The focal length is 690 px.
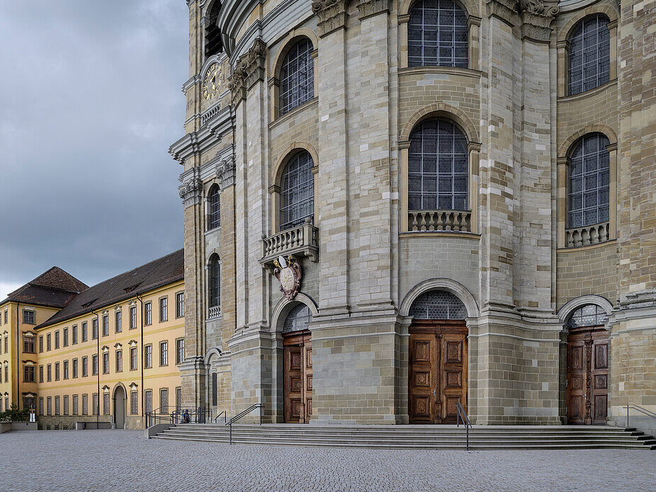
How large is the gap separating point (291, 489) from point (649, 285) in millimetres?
12721

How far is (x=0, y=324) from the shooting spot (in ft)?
238

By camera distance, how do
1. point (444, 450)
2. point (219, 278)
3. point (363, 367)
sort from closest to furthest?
point (444, 450)
point (363, 367)
point (219, 278)

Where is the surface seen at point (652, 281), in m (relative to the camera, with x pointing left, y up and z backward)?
(-9.08, -1.00, -19.04)

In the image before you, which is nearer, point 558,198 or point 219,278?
point 558,198

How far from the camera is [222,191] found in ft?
113

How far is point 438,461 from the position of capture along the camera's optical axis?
1467cm

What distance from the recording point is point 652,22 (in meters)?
19.7

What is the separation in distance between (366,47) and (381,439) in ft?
42.0

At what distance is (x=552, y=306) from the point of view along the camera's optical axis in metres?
22.5

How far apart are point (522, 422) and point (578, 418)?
6.34ft

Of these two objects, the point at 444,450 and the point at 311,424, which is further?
the point at 311,424

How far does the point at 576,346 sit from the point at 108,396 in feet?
135

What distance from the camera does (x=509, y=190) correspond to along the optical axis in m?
22.6

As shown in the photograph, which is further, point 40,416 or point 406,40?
point 40,416

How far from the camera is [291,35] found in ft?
86.8

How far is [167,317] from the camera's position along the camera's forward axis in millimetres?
45404

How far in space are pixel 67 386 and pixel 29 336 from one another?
10.6 metres

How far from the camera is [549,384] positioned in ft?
72.1

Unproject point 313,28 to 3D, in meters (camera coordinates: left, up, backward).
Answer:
(0.52, 8.02, -25.50)

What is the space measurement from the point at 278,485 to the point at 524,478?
167 inches

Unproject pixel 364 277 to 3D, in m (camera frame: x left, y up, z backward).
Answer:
(-1.18, -1.03, -22.48)

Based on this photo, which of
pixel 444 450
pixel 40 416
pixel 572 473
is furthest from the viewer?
pixel 40 416
